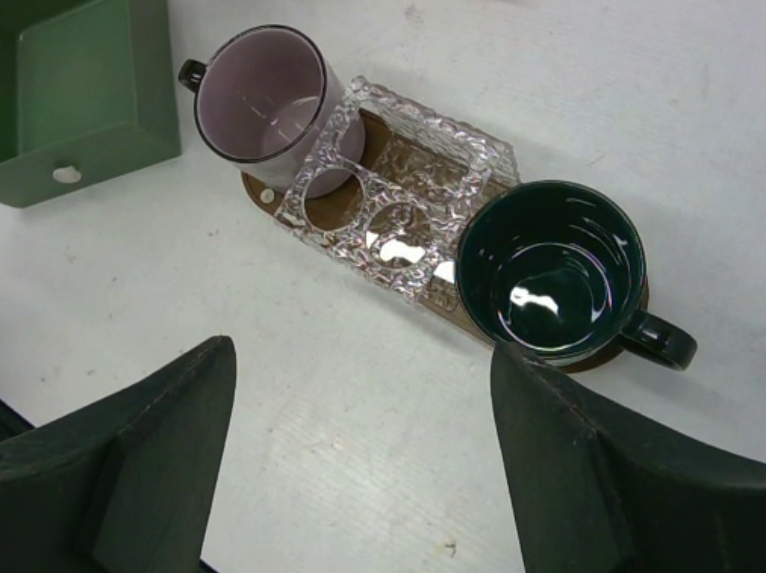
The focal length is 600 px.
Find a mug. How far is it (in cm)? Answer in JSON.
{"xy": [551, 271], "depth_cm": 36.1}
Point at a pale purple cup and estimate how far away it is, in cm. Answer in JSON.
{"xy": [270, 91], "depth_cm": 41.6}
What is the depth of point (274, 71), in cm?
40.0
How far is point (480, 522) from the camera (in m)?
0.38
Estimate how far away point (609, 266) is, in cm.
32.8
